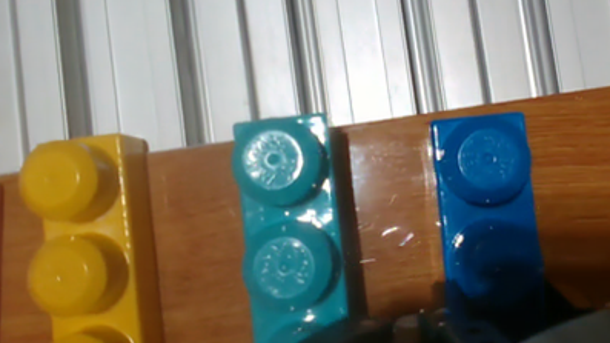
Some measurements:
The distance from the camera to point column 572, row 231 comes out to 0.250 metres.
In terms of distance to the camera, between point column 291, row 191 and point column 209, row 2 the larger belongs to point column 209, row 2.
Looking through the camera, point column 383, row 151 is about 0.262 metres away.
When point column 131, row 157 and point column 497, row 197 are compared by distance to the camera, the closer is point column 497, row 197.
Point column 37, row 106 is at a depth of 0.285 metres.
The distance from point column 383, row 151 to point column 37, row 106 is 0.136 metres.
